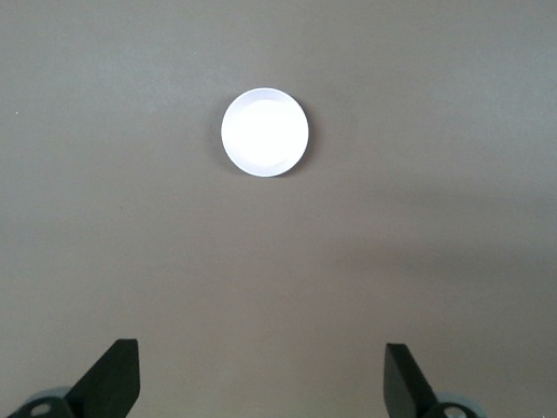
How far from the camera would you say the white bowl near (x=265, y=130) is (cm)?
61.0
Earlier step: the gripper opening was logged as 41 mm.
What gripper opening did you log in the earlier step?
41 mm
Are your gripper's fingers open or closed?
Open, spread apart
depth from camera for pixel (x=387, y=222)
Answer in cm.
62.9
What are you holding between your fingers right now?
Nothing
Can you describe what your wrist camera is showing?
A round white object sits on a plain greyish-brown surface, with two dark gripper fingers visible at the bottom corners.
